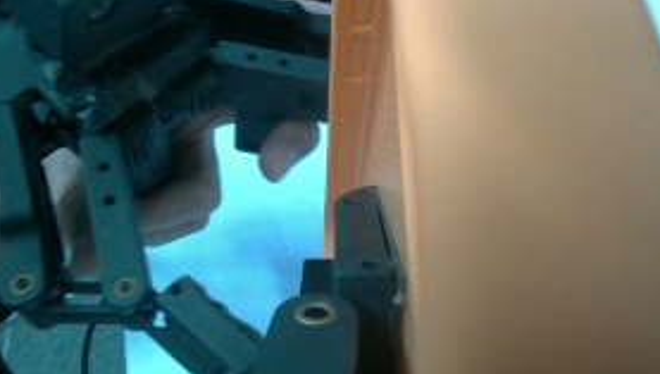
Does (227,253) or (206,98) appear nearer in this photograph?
(206,98)

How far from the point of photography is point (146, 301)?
4.98 inches

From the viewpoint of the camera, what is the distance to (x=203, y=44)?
151 mm

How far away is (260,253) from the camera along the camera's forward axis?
12.09 inches

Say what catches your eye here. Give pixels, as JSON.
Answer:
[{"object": "case", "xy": [544, 217]}]

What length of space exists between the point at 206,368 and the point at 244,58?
89 millimetres

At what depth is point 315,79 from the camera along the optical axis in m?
0.17

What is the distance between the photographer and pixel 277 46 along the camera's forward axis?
184mm

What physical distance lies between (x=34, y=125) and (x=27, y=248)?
33 mm

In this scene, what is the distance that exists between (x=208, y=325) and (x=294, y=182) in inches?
8.74

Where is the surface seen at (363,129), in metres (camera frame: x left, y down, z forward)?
(-0.011, -0.018, 0.169)

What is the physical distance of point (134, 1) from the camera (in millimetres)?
131

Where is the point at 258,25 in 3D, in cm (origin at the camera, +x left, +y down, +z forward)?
(2.5, -5.6, 18.1)

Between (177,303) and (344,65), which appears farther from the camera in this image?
(344,65)

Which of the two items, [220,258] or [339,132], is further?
[220,258]

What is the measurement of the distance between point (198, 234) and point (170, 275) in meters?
0.03

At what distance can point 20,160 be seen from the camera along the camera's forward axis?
12.5cm

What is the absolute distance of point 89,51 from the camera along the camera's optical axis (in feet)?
0.43
